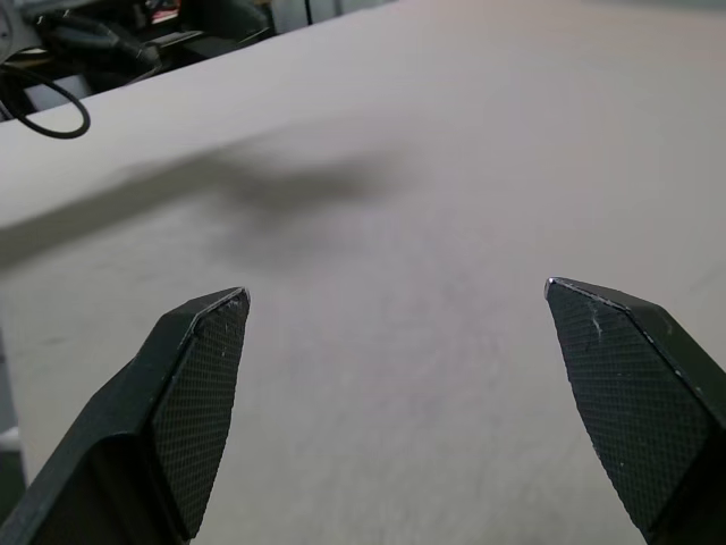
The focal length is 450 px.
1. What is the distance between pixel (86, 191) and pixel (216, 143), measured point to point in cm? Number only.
11.2
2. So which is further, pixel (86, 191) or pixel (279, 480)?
pixel (86, 191)
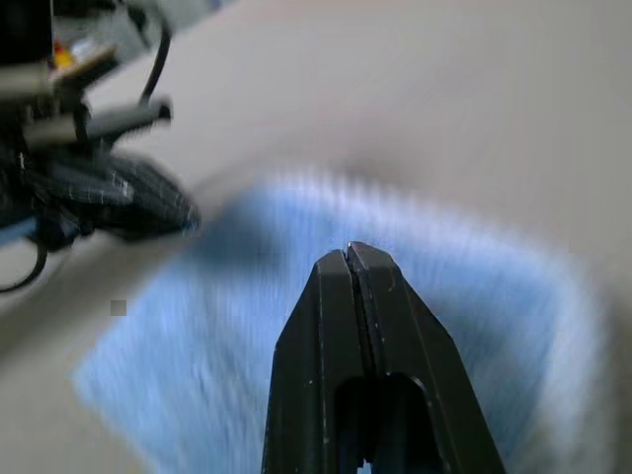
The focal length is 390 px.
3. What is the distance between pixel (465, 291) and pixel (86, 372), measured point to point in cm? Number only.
16.6
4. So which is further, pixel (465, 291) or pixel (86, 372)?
pixel (86, 372)
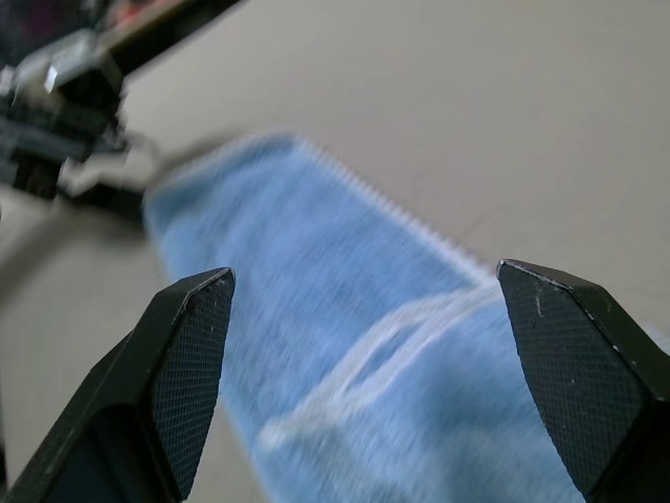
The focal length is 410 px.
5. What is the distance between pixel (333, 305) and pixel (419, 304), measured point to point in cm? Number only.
3.9
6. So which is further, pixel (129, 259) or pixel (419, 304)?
pixel (129, 259)
